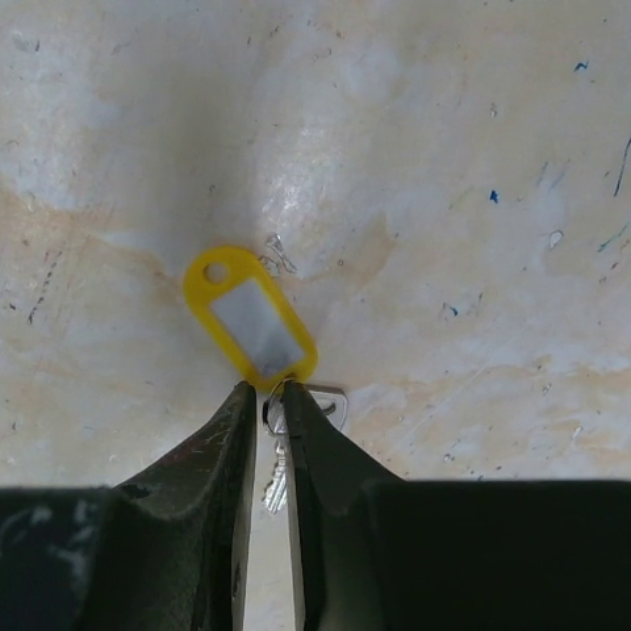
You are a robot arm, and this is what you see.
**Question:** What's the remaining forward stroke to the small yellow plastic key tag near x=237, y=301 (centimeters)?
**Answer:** 1.1cm

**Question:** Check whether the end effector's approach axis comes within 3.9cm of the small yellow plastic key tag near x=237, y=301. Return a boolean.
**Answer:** true

